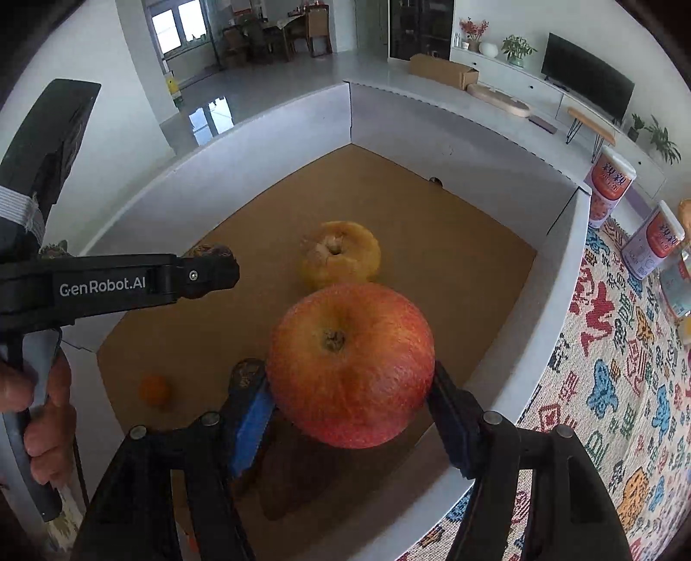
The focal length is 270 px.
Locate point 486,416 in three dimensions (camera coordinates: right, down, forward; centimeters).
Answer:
(4.5, 3.9, 7.2)

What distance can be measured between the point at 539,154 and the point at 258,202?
0.30m

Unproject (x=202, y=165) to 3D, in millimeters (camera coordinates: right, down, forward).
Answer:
(-141, -126, 206)

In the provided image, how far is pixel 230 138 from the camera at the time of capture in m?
0.21

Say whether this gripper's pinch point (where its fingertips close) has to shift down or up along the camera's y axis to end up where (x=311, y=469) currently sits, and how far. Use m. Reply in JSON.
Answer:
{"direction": "down", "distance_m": 0.085}

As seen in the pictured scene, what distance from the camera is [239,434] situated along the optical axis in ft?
0.22

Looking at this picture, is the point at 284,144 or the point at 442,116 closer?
the point at 442,116

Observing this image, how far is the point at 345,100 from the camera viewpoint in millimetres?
270

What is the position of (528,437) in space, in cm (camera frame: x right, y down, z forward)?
(5.9, 4.6, 6.4)

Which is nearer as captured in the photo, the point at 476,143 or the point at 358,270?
the point at 358,270

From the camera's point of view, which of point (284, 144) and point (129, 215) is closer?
point (129, 215)

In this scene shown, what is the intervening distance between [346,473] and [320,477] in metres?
0.02

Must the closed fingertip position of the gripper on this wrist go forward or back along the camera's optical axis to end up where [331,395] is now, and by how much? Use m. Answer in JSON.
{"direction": "back", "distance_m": 0.047}

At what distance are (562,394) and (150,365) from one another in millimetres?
386

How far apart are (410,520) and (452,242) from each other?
235 millimetres

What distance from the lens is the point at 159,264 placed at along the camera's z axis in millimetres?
77

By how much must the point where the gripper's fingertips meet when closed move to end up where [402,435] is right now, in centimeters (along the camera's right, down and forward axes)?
(3.6, 6.1, 3.7)

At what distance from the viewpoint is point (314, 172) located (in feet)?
0.99

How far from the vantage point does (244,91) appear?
6.686 ft

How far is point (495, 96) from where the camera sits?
1562mm

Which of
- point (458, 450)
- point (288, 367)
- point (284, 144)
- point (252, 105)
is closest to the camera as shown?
point (458, 450)

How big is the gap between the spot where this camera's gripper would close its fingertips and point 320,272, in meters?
0.08

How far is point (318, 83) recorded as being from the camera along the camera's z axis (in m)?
1.92

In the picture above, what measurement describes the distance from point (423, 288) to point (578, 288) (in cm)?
19.6

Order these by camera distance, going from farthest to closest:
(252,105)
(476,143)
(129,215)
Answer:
(252,105) → (476,143) → (129,215)

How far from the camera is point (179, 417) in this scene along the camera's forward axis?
176 millimetres

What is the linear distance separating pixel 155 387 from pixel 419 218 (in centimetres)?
29.6
